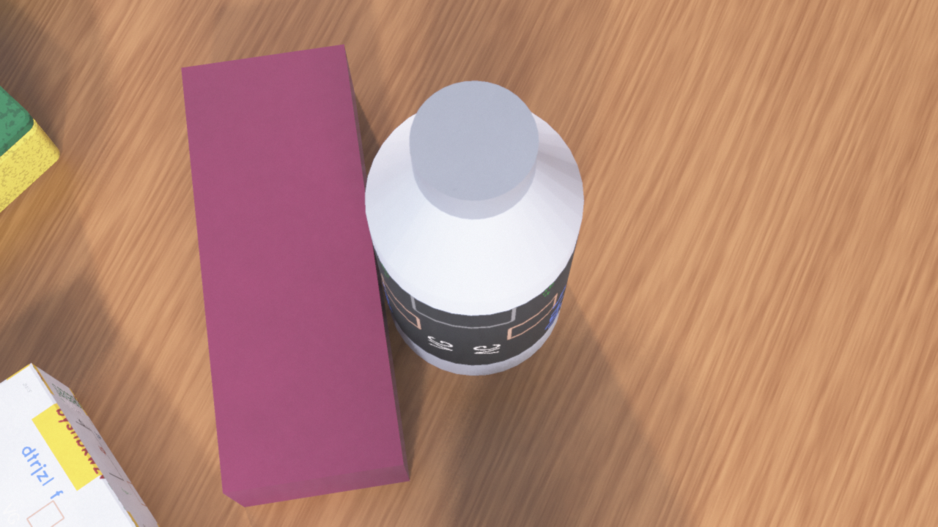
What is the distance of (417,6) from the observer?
1.446 feet

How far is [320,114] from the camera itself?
39.1cm

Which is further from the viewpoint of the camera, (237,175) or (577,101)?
(577,101)

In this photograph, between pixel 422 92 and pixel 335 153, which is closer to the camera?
pixel 335 153

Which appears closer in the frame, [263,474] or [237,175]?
[263,474]

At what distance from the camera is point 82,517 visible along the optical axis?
351 millimetres

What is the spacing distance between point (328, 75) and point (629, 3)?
4.51 inches

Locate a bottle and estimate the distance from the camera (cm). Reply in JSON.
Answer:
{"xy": [474, 228], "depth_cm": 30.3}

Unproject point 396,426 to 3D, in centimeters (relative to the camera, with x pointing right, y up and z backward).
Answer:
(-2.1, -4.7, -36.1)

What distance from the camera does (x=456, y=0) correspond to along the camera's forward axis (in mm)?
441

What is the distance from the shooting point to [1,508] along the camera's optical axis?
35.1cm

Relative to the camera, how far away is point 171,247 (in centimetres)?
41.5

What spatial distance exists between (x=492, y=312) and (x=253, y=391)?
0.081 m

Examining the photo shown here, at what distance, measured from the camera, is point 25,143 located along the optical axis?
40.0 cm

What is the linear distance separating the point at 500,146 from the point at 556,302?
0.284 feet

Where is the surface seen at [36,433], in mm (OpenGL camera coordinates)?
(-123, -48, -358)

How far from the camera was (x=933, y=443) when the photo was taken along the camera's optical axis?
0.394 meters

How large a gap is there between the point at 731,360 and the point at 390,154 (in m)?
0.144
